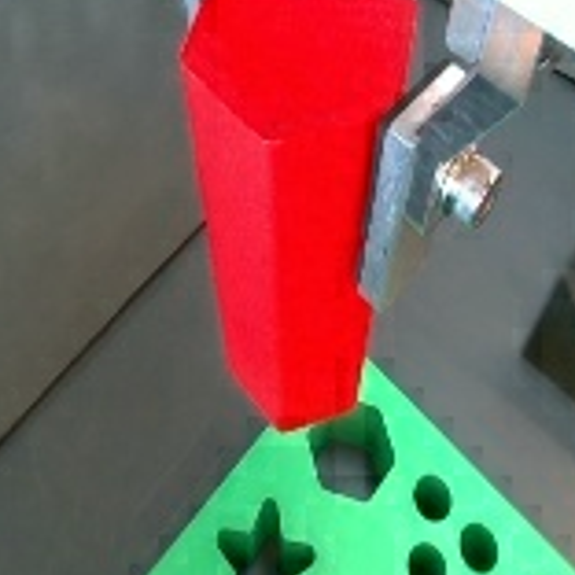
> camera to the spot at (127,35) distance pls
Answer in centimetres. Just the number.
42.8
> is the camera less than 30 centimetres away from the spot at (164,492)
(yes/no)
No.
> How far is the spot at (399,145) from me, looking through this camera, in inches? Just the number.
4.4
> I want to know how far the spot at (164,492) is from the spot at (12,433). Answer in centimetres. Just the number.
11.8
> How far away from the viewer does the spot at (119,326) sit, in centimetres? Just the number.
44.7
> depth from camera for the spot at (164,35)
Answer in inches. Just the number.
17.6
